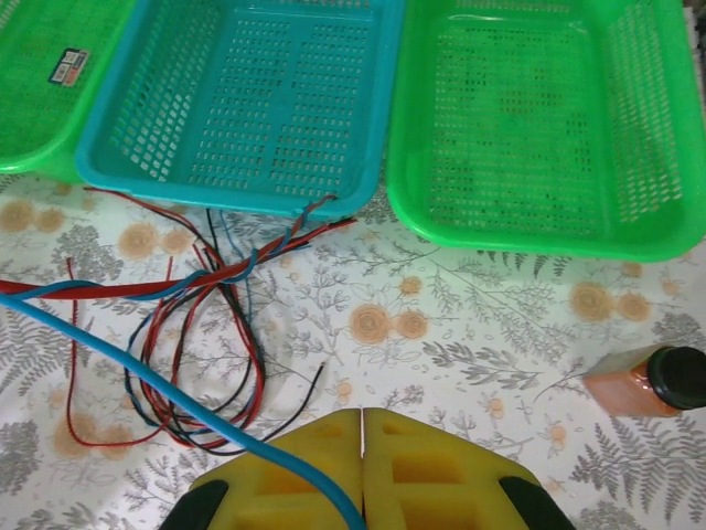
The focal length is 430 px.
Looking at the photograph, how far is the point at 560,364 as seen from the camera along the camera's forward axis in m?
0.400

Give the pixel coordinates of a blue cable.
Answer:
(111, 356)

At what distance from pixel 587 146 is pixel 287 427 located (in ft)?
1.401

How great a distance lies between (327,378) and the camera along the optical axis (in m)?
0.404

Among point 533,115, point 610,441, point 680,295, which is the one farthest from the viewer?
point 533,115

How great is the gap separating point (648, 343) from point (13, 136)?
0.721 meters

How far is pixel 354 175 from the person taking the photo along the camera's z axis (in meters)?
0.445

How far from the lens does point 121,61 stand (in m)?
0.399

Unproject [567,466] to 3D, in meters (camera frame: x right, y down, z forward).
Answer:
(0.185, 0.176, 0.373)

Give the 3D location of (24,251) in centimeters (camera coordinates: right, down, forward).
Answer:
(-35.5, -1.4, 45.6)

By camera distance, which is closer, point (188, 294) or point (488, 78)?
point (188, 294)

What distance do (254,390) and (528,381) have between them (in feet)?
0.834

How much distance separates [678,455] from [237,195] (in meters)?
0.439

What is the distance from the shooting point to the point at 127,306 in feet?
1.418

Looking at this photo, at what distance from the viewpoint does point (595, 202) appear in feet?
1.462

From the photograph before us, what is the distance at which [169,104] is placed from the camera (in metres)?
0.458

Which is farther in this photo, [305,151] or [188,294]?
[305,151]

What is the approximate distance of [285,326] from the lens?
421 mm
